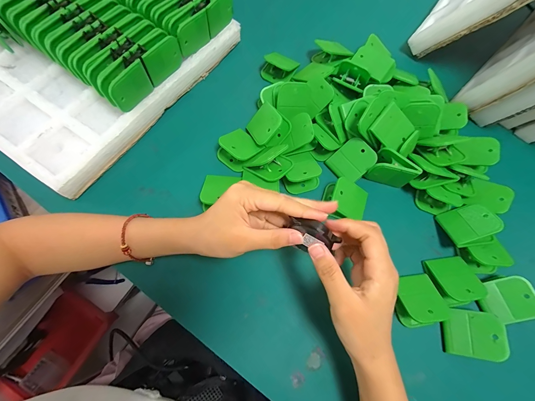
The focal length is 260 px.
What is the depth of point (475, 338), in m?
0.266
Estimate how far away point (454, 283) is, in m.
0.286
